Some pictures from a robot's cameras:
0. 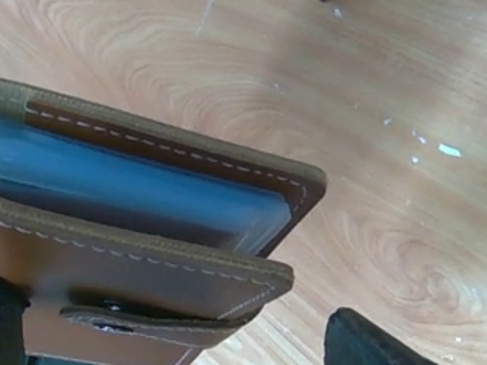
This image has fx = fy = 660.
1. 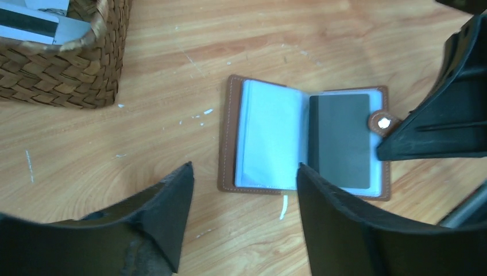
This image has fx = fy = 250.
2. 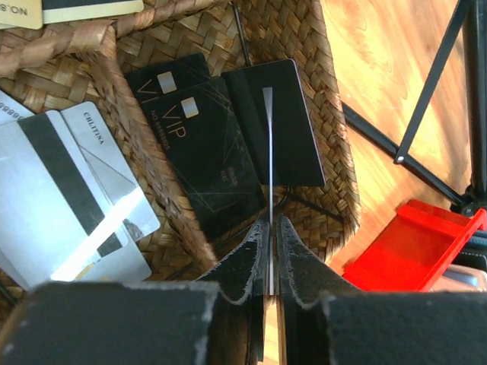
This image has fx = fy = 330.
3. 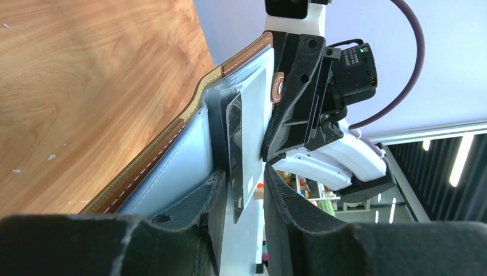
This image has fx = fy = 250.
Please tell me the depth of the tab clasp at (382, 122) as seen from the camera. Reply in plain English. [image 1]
The depth is 21 cm.
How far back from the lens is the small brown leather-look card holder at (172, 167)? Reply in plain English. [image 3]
It's roughly 9 cm from the lens.
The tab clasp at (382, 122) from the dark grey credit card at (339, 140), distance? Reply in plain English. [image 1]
They're about 4 cm apart.
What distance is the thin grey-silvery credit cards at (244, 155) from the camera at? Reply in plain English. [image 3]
The thin grey-silvery credit cards at (244, 155) sits about 14 cm away.
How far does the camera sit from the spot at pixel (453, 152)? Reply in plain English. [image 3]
The camera is 318 cm from the spot at pixel (453, 152).
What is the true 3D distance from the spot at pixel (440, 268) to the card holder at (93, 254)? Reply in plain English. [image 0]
Roughly 16 cm in a straight line.
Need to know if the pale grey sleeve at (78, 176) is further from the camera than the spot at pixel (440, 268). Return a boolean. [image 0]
false
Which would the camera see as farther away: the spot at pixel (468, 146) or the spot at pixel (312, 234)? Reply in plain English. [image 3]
I think the spot at pixel (468, 146).
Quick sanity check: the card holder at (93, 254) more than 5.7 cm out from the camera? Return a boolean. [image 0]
true
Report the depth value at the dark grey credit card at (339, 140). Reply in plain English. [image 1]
Somewhere near 22 cm.
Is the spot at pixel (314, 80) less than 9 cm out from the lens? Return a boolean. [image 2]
false
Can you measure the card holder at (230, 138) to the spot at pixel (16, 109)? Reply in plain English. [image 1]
It's about 15 cm.
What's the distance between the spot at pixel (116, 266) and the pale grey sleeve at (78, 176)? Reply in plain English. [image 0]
Roughly 2 cm in a straight line.
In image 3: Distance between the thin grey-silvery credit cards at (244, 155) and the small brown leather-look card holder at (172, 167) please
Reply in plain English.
Roughly 6 cm in a straight line.
